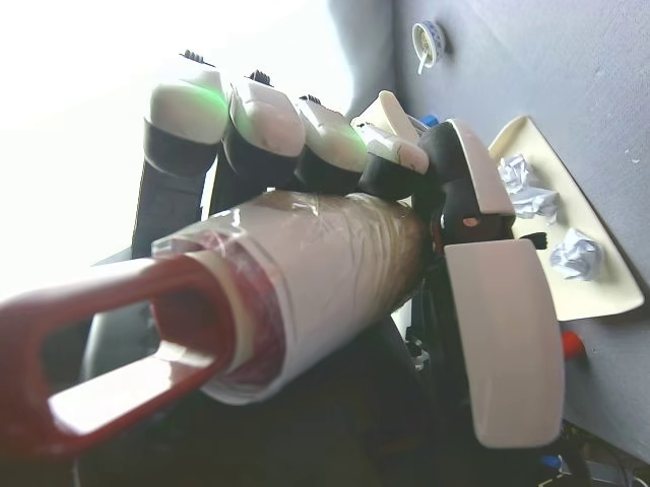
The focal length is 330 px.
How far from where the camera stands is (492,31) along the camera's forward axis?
0.786 ft

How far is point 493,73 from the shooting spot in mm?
263

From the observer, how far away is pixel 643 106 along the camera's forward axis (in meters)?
0.159

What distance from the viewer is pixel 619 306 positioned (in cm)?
24.8

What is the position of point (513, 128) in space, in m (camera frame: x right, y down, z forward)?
(0.159, -0.114, 0.269)

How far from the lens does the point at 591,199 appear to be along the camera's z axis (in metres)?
0.228

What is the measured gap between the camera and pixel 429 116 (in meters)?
0.419

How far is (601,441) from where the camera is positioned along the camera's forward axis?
1.412 feet

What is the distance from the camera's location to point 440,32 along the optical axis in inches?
11.70

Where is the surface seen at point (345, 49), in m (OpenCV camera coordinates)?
(0.024, -0.262, 0.391)

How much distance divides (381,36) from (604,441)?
620mm

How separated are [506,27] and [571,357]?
0.353m

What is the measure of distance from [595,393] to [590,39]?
1.319 ft

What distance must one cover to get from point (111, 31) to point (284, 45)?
0.178m

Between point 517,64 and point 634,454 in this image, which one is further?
point 634,454

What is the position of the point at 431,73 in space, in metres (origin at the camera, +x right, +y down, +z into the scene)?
(0.119, -0.215, 0.362)

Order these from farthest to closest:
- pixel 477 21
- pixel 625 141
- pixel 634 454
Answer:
pixel 634 454, pixel 477 21, pixel 625 141

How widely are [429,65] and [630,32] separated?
20.0cm

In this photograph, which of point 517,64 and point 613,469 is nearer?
point 517,64

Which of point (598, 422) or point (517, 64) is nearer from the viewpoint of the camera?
point (517, 64)

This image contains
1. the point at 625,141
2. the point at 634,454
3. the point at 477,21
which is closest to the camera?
the point at 625,141

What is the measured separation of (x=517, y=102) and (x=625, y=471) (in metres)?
0.499

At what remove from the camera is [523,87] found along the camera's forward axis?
0.238 meters
